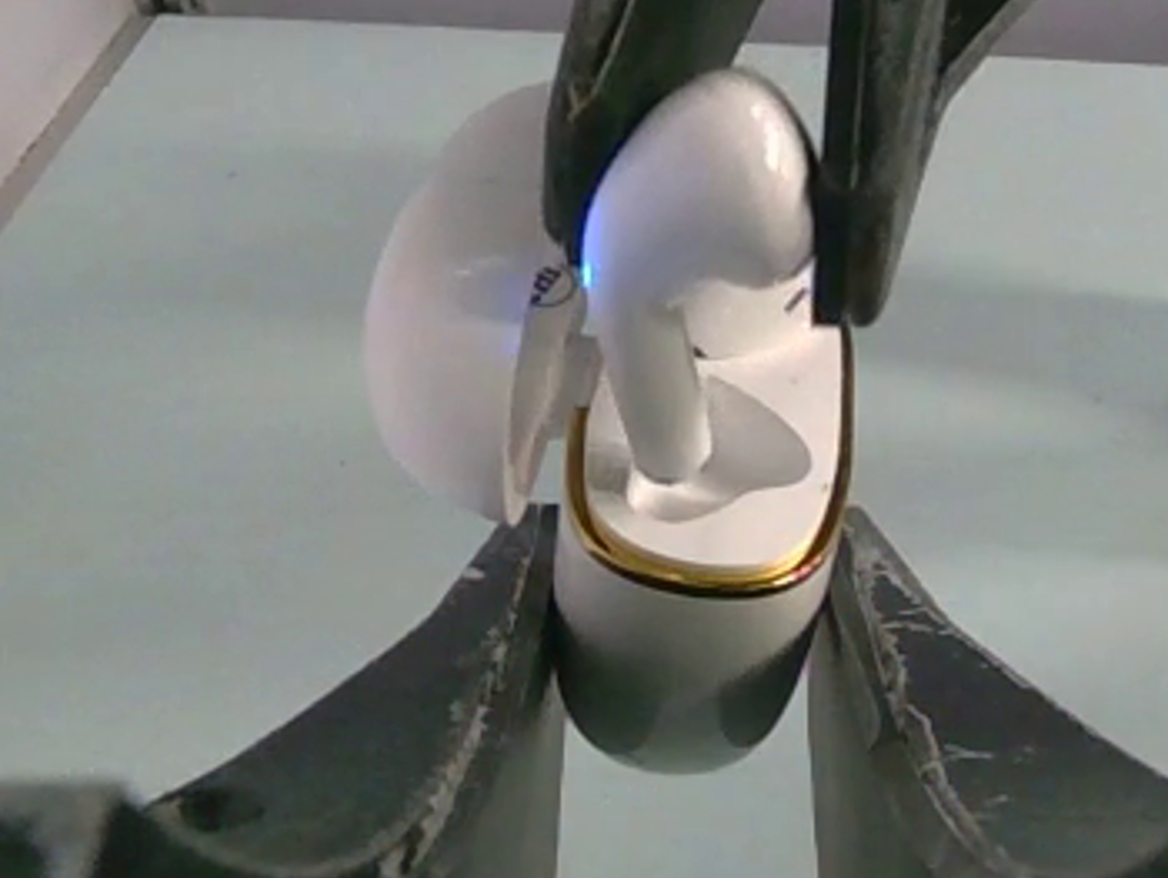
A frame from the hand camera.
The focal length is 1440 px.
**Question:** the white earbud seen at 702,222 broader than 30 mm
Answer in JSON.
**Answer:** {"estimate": false}

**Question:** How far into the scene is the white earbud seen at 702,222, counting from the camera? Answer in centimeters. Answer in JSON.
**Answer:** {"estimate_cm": 9.4}

